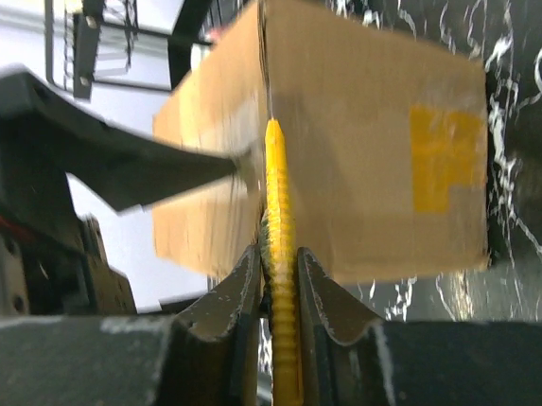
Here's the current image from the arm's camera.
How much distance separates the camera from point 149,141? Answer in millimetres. 184 mm.
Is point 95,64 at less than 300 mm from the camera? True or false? False.
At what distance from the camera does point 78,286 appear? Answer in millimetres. 153 mm.
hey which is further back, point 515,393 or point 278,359 Point 278,359.
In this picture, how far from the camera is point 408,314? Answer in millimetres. 316 mm.
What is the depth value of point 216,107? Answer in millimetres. 232 mm.
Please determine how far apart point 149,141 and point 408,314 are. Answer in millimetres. 256 mm.
